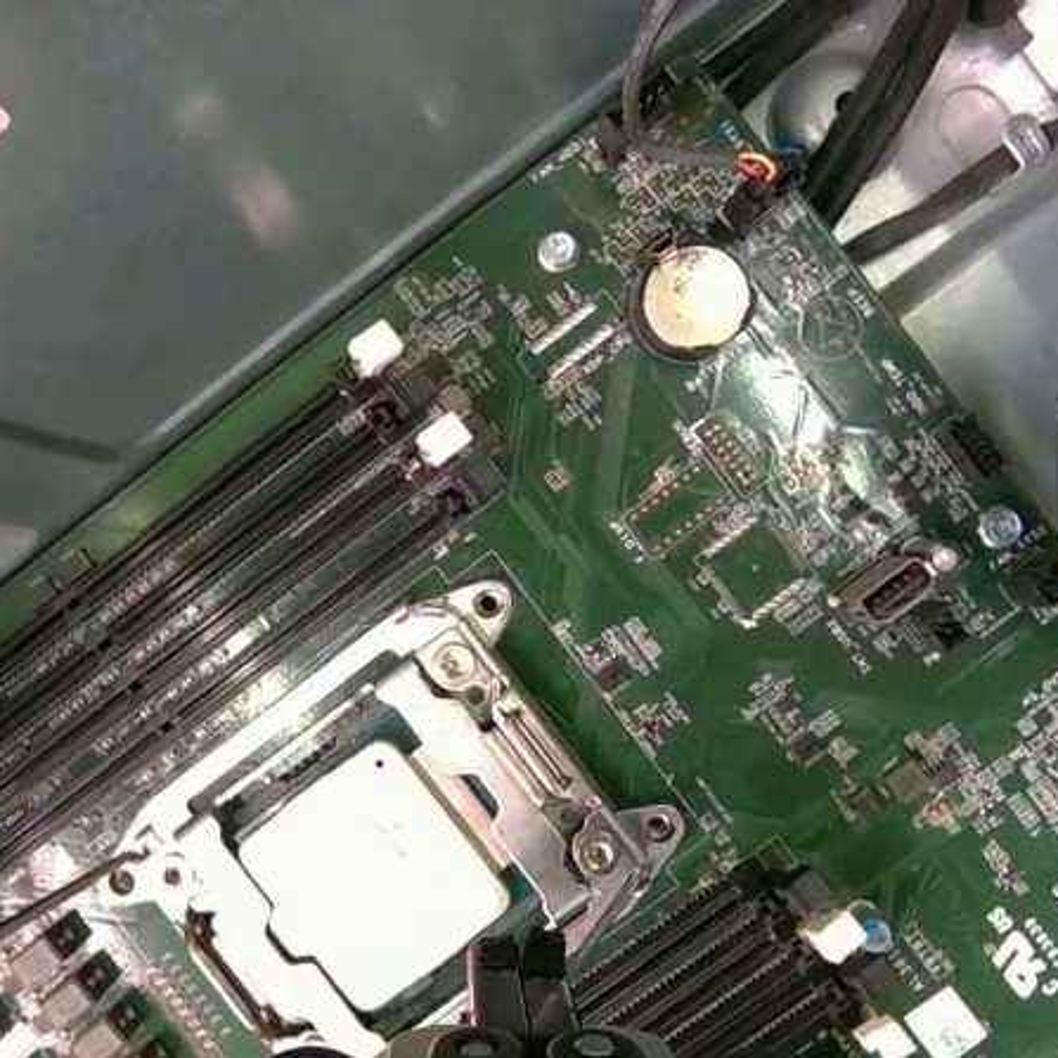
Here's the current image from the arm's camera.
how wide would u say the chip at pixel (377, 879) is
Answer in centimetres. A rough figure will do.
4 centimetres
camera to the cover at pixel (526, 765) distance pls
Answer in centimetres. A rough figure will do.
18 centimetres
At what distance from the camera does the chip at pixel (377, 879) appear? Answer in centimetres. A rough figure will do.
18 centimetres
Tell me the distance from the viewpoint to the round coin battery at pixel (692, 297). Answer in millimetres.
176 millimetres
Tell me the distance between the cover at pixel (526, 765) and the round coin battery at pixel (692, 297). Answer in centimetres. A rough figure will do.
9 centimetres
